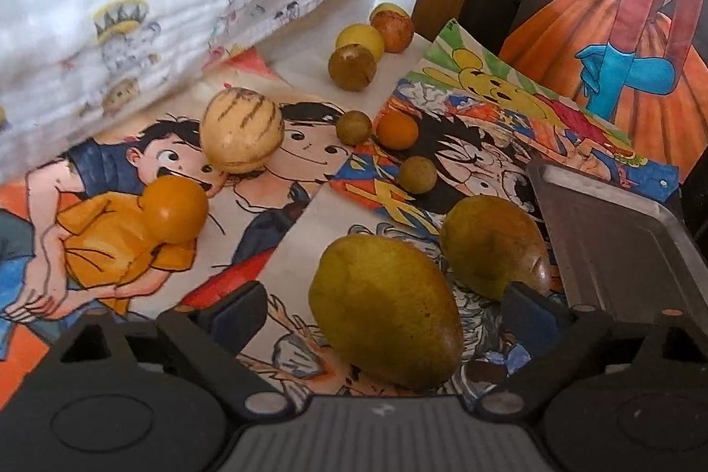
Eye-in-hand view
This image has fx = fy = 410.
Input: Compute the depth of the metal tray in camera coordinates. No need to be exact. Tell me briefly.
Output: The z-distance from the camera to the metal tray is 307 millimetres.
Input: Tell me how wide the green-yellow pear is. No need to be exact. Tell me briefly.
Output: To fit around the green-yellow pear, the fingers should spread 63 millimetres.
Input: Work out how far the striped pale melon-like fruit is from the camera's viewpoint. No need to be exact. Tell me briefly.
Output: The striped pale melon-like fruit has a depth from the camera of 213 millimetres.
